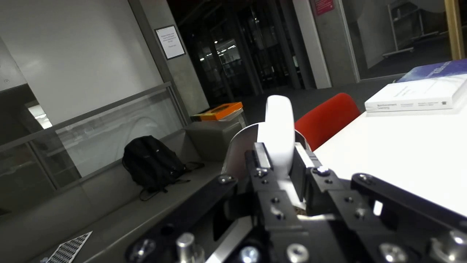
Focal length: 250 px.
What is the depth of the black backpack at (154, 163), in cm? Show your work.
True size ≈ 35.2 cm
Edge pixels: (131, 175), (174, 153)
Size in pixels = sqrt((174 - 131)^2 + (175 - 153)^2) = 48 px
Depth = focal length * true size / size in pixels = 250 * 35.2 / 48 = 183.3 cm
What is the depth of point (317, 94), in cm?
429.5
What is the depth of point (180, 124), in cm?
278.4
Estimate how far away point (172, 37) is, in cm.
253.6
